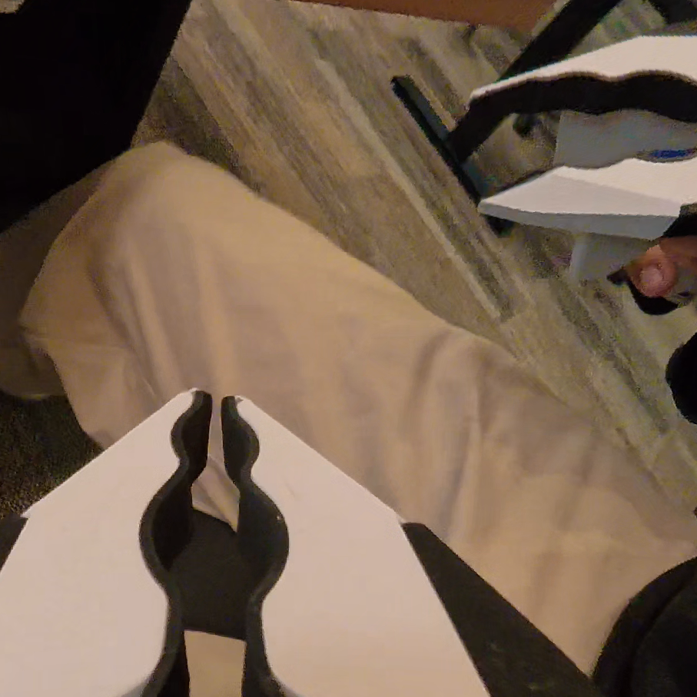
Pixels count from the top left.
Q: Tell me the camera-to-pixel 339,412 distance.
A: 33.2 cm.
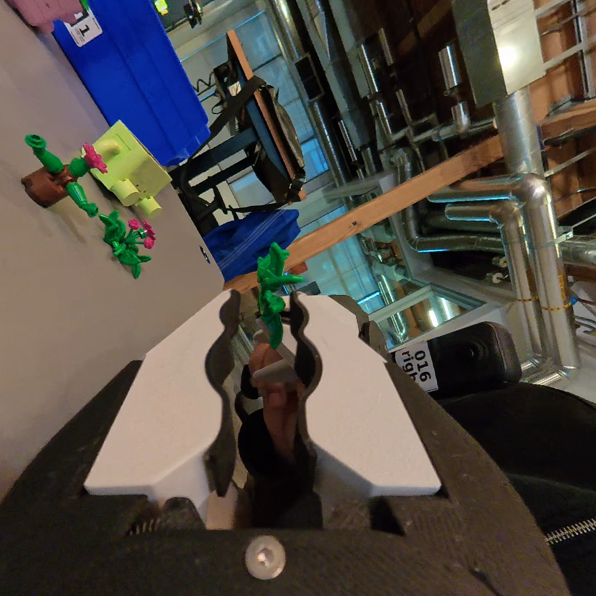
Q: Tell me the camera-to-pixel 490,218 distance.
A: 284.5 cm.
